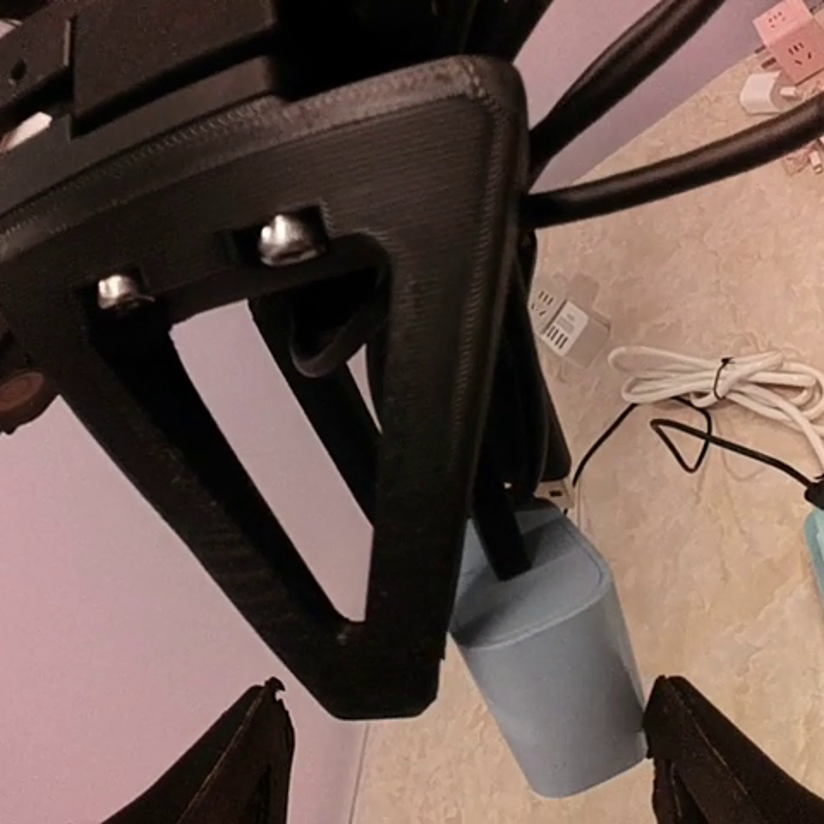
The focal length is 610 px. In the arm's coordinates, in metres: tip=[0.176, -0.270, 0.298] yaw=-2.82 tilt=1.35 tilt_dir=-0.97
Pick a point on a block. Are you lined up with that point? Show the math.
Block: pixel (569, 685)
Going straight down, the gripper lands at: (466, 713)
Error right in the image ≈ 0.016 m
Error up in the image ≈ 0.002 m
Image right, in the arm's axes = (cos(yaw), sin(yaw)) = (cos(-2.82), sin(-2.82)) = (-0.949, -0.316)
Image up, in the arm's axes = (-sin(yaw), cos(yaw)) = (0.316, -0.949)
Move = error right * image right + error up * image up = 0.016 * (-0.949, -0.316) + 0.002 * (0.316, -0.949) = (-0.015, -0.007) m
Goal = tip + move = (0.176, -0.270) + (-0.015, -0.007) = (0.161, -0.277) m
Length of the move = sqrt((-0.015)^2 + (-0.007)^2) = 0.017 m
Lined up (within 0.02 m)? 0.017 < 0.02, so yes
